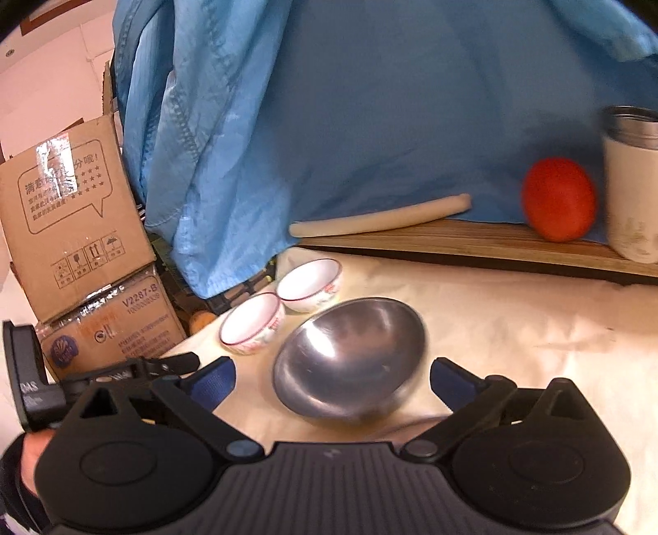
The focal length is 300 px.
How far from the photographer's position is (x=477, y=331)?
0.255 m

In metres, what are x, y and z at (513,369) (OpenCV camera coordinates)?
(0.143, 0.066, 0.205)

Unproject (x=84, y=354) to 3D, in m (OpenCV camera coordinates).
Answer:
(-0.314, 0.086, 0.282)

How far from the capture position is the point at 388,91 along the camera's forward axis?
0.272 metres

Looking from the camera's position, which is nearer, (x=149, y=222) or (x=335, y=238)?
(x=149, y=222)

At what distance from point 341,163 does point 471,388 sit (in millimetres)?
331

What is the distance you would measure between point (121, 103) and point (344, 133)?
28.9 cm

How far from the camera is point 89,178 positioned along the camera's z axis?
238mm

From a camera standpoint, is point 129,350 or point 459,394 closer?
point 459,394

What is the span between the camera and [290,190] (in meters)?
0.391

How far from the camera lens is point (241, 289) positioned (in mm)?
452

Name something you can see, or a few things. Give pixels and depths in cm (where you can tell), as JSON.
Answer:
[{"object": "pale rolling pin", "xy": [378, 215], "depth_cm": 33.4}, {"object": "white tumbler", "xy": [633, 193]}, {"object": "tomato", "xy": [559, 199], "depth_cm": 18.2}, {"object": "wooden board", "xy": [493, 242], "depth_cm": 24.7}, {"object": "cream cloth", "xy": [513, 329], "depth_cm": 23.5}, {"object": "steel bowl", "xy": [349, 354]}]

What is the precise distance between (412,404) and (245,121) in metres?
0.316

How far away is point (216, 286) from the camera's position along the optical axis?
40.3 centimetres

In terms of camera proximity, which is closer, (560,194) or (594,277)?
(560,194)

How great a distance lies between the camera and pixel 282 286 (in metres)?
0.400

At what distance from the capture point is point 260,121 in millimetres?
331

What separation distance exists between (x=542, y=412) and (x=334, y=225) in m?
0.334
